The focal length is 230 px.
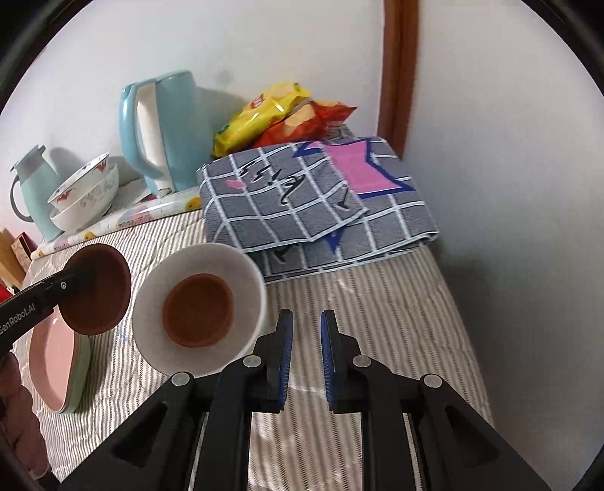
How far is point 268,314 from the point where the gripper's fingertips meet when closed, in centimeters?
10.4

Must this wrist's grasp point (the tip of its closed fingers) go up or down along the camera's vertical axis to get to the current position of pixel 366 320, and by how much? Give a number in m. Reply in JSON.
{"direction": "down", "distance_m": 0.025}

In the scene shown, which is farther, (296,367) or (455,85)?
(455,85)

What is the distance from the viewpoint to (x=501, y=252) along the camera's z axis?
24.7 centimetres

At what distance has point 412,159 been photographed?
1.444 ft

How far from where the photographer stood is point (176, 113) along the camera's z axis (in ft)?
0.840

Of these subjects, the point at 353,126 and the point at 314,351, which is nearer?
the point at 314,351

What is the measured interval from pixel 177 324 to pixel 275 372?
0.145 metres

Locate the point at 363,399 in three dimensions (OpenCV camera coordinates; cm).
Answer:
(1.9, 4.7, 6.5)

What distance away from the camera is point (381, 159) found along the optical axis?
0.277 m

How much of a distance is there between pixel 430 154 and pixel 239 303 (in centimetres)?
42.2

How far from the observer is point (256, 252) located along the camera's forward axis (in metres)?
0.244

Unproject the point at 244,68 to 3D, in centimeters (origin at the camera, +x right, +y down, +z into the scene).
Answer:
(-12.0, -36.4, 32.5)

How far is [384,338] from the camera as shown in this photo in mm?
202

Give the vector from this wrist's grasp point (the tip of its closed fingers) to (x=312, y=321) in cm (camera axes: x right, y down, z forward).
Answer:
(0.4, 2.5, 8.7)

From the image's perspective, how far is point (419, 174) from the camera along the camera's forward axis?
42.9cm

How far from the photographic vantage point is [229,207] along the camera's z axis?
0.771 feet

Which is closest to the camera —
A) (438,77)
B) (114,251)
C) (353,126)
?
(114,251)

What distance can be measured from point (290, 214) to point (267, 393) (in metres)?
0.214

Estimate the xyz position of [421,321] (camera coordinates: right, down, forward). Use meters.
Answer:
(0.117, 0.066, 0.211)

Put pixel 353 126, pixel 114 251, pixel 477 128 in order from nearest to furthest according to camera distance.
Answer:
pixel 114 251 → pixel 477 128 → pixel 353 126

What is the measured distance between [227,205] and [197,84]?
1.069 feet

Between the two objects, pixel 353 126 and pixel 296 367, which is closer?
pixel 296 367

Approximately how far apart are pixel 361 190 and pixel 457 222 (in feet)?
0.698

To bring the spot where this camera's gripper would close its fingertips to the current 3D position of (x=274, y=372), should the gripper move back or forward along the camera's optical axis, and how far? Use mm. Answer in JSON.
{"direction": "back", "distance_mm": 55}

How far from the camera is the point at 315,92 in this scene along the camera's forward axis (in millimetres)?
394

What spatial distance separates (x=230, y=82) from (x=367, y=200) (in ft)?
1.186
